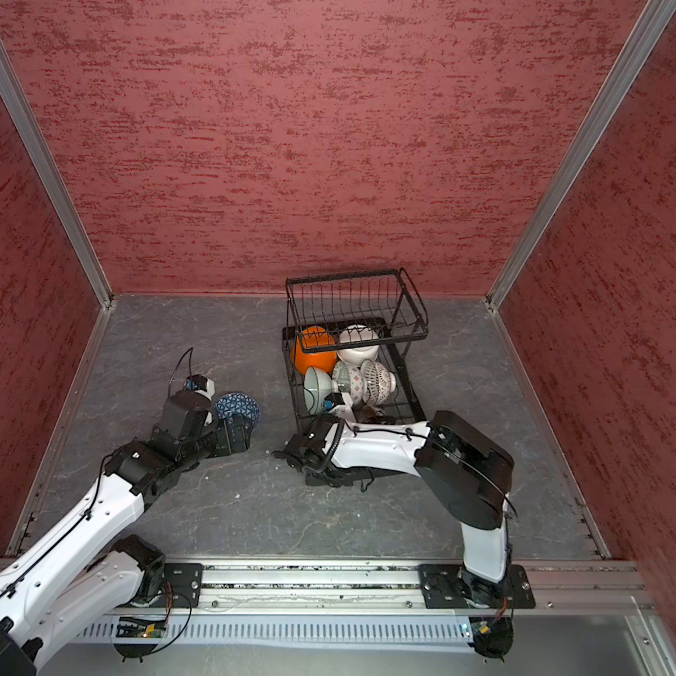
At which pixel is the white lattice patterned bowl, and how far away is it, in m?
(378, 381), 0.922 m
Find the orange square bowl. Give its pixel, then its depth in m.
(327, 362), 1.003 m
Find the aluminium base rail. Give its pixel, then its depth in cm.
(227, 585), 76.4 cm
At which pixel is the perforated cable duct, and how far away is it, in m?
(450, 628), 0.718 m
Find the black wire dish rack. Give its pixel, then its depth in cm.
(327, 315), 92.7 cm
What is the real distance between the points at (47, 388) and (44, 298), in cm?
21.5
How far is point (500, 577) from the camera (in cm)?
61.9
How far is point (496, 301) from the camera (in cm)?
126.2
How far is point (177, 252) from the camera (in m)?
1.145
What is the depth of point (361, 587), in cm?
76.5
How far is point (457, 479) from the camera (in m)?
0.484
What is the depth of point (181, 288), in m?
1.258
